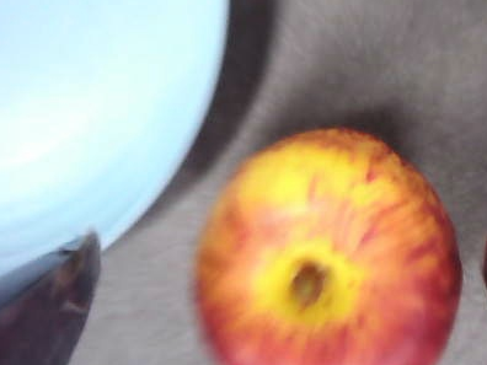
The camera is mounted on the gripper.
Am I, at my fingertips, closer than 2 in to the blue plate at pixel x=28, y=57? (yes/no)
no
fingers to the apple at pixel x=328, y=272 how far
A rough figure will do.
around 0.01 m
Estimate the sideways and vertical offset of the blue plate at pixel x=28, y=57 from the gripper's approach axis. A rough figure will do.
0.09 m left, 0.03 m up
